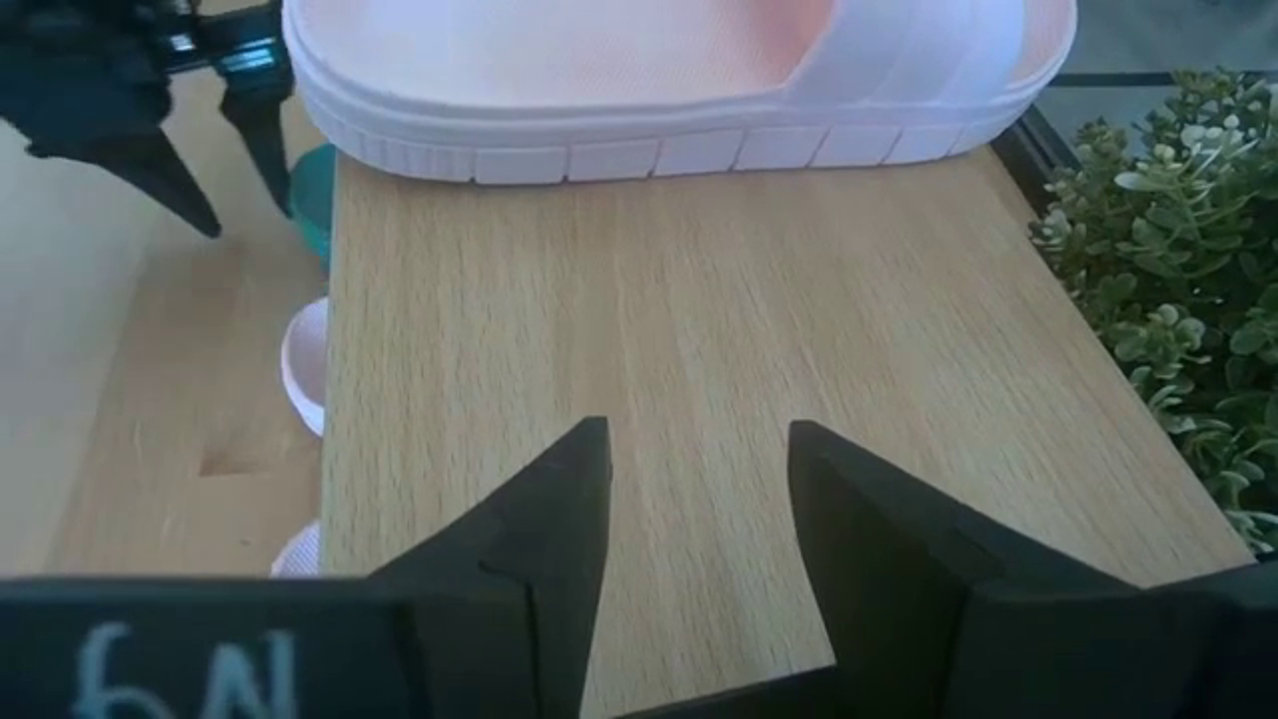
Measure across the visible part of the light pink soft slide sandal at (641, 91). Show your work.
Actual span ≈ 20.9 cm
Opposite edges: (302, 91), (1037, 91)
Span in the image = 1037 - 302 = 735 px
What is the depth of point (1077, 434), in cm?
16.0
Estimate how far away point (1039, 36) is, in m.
0.196
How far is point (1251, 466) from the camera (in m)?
0.165
